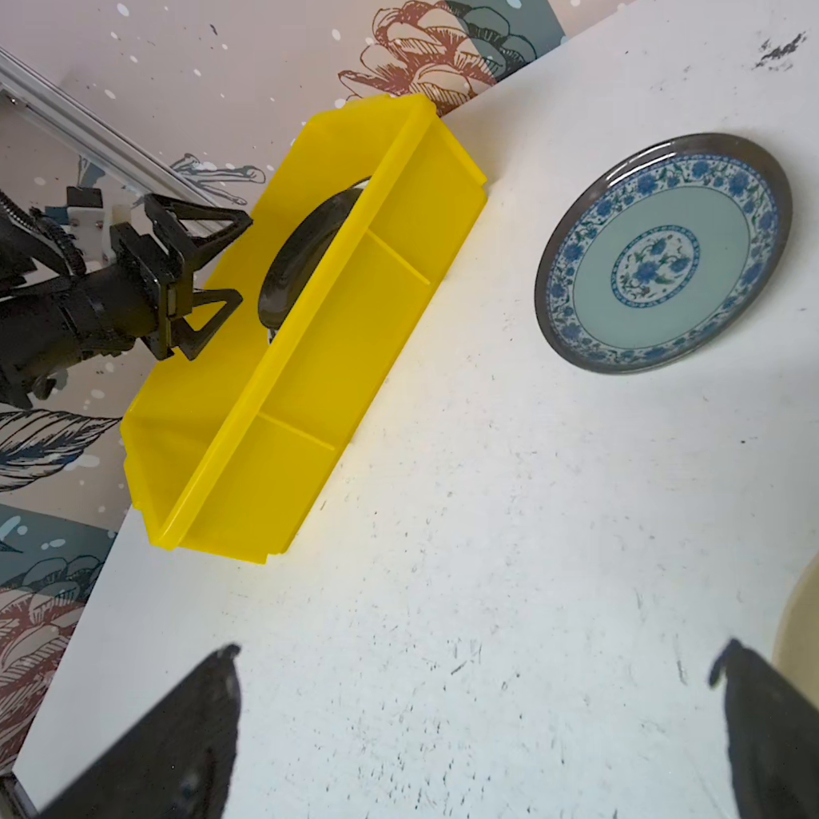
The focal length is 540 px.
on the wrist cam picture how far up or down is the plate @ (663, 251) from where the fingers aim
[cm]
0.4 up
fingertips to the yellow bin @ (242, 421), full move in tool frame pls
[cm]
17.0 left, 11.0 down, 25.9 forward
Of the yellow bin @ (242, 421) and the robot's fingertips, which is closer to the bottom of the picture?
the robot's fingertips
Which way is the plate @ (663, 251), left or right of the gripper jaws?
right
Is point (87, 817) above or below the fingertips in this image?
below
